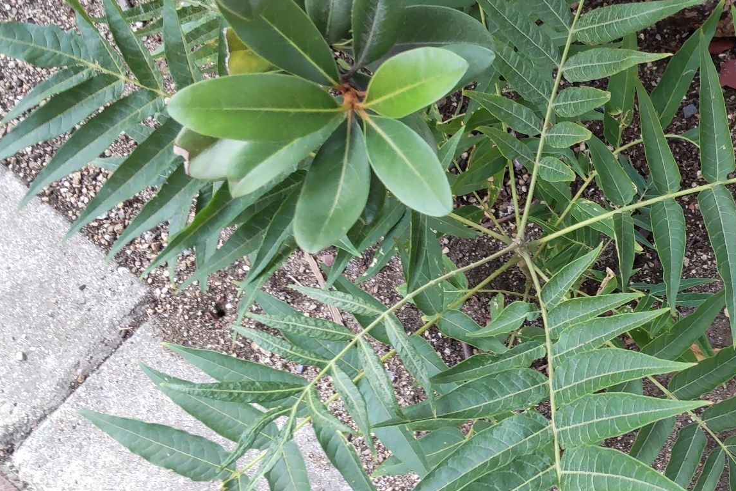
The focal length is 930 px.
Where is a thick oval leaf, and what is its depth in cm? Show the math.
Position in the image: (255, 106)
Endpoints: (167, 106), (339, 109)
Span in the image = sqrt((339 - 167)**2 + (109 - 106)**2) = 172 px
Real span ~ 7.1 cm
Distance = focal length * real span / span in the image = 930 * 7.1 / 172 = 38.4 cm
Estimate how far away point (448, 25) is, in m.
0.441
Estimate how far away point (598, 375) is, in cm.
48.0
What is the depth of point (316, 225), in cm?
39.5
